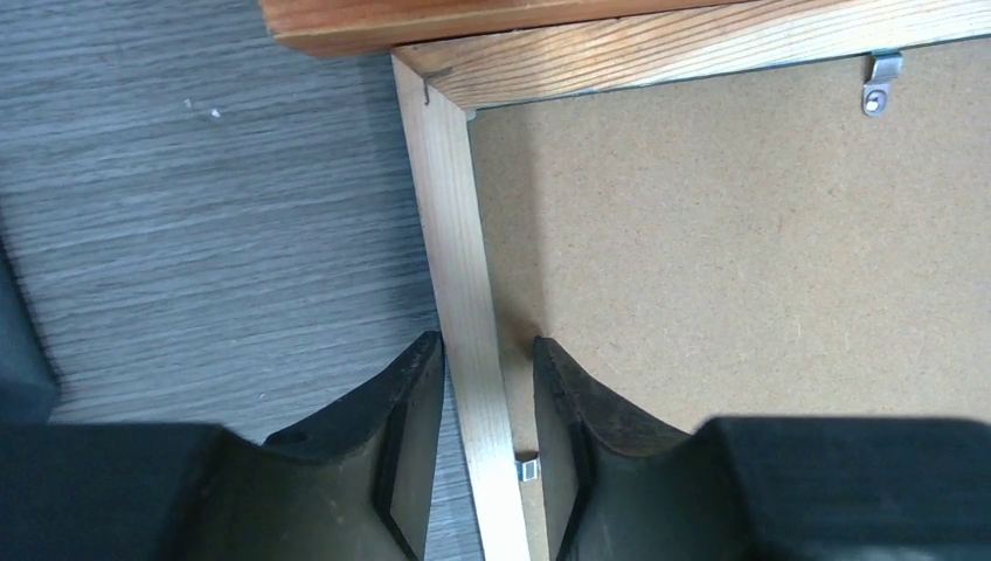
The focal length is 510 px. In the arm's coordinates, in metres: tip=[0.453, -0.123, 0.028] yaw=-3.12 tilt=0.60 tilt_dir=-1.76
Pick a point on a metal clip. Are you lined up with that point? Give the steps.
Metal clip: pixel (886, 70)
Going straight down, the gripper lands at: (486, 344)
Error right in the image: about 0.109 m
Error up in the image: about 0.076 m
Image right, in the arm's axes = (cos(yaw), sin(yaw)) = (cos(-3.12), sin(-3.12)) = (-1.000, -0.022)
Image up, in the arm's axes = (-sin(yaw), cos(yaw)) = (0.022, -1.000)
Move = error right * image right + error up * image up = 0.109 * (-1.000, -0.022) + 0.076 * (0.022, -1.000) = (-0.107, -0.078) m
New position = tip + move = (0.453, -0.123) + (-0.107, -0.078) = (0.346, -0.201) m
Distance to move = sqrt((-0.107)^2 + (-0.078)^2) = 0.132 m
Lined up (within 0.02 m)? 0.132 >= 0.02, so no
